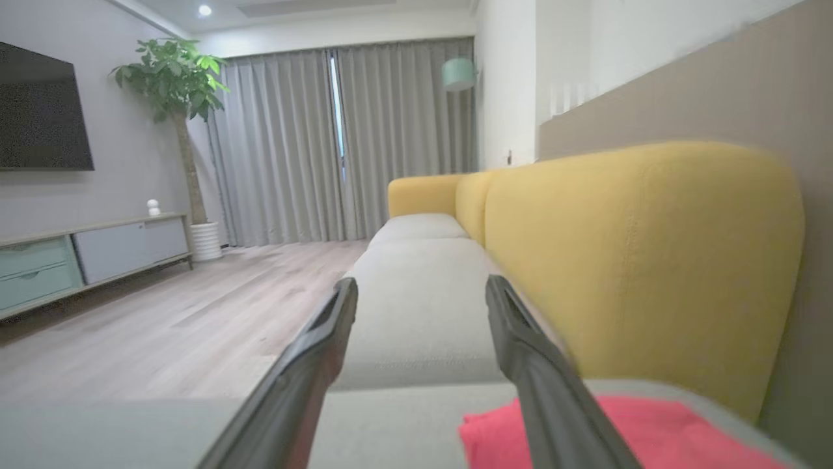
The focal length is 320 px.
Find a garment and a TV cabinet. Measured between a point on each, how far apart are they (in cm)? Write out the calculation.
Garment: at (651, 432), depth ≈ 23.7 cm
TV cabinet: at (84, 260), depth ≈ 180.9 cm
Difference in the image plane ≈ 214.7 cm
Depth difference = 180.9 − 23.7 = 157.2 cm
Straight-line distance = √(difference in the image plane² + depth difference²) = √(214.7² + 157.2²) = 266.1 cm
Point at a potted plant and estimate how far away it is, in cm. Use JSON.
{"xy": [177, 85], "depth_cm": 259.0}
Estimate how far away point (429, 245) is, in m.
1.345
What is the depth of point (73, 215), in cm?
206.1
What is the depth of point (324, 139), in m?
3.495
